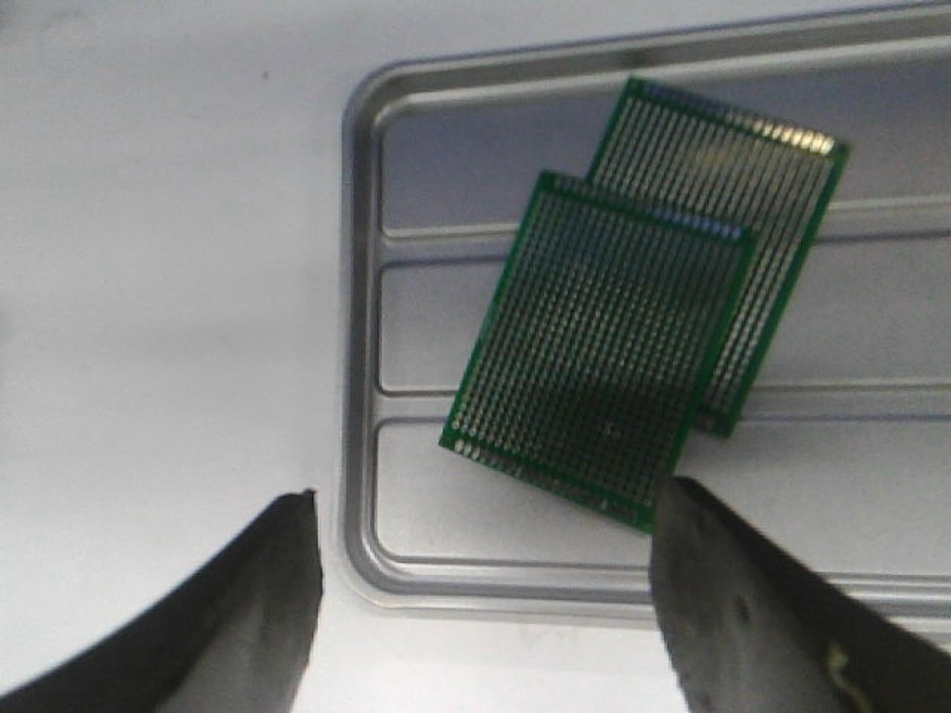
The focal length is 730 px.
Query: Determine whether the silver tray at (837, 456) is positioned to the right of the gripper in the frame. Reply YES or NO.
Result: YES
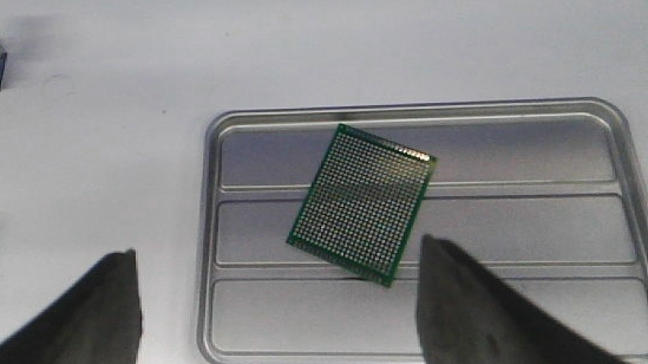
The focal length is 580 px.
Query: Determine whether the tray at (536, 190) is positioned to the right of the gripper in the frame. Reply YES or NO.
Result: YES
